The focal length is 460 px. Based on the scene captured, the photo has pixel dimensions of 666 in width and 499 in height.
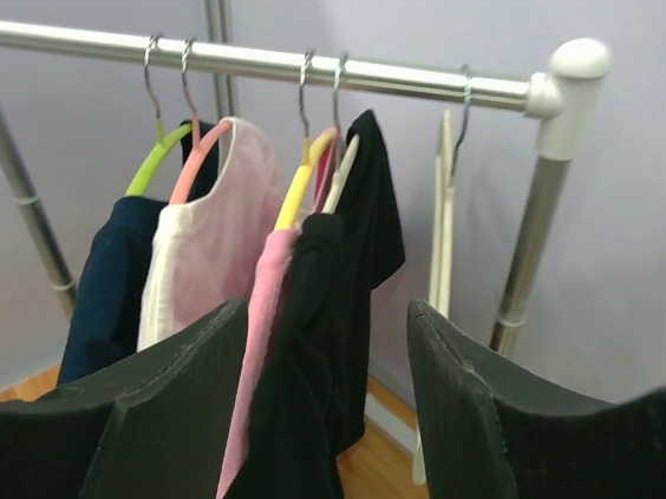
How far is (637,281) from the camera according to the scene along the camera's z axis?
42.9cm

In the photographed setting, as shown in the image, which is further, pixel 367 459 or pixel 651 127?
pixel 367 459

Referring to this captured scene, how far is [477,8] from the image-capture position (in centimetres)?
45.0

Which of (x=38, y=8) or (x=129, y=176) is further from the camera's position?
(x=129, y=176)

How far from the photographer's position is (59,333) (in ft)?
2.648

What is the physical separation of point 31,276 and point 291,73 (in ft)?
2.119

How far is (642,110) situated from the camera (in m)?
0.375

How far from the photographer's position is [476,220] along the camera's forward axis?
0.544 m

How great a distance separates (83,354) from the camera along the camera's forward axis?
261 mm

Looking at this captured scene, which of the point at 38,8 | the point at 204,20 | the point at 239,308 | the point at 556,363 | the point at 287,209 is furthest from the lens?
the point at 204,20

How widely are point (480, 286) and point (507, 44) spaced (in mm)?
282

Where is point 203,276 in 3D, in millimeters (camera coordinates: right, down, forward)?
(-97, 21, 350)

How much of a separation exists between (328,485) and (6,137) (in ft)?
1.393

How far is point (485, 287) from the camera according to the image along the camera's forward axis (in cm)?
57.0

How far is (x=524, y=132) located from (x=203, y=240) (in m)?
0.332

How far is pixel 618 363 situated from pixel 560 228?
15.8 cm

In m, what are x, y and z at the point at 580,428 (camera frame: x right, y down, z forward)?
(0.024, 0.017, 0.043)

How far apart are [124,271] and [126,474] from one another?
24.3 cm

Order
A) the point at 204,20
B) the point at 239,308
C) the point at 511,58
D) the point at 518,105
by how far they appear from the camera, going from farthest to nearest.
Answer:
the point at 204,20 > the point at 511,58 > the point at 518,105 > the point at 239,308

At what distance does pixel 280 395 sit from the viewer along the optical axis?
0.226 metres

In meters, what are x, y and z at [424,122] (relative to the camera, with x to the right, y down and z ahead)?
(0.110, -0.153, 0.549)

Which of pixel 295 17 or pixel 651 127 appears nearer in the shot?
pixel 651 127

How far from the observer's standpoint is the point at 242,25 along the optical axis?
0.733m
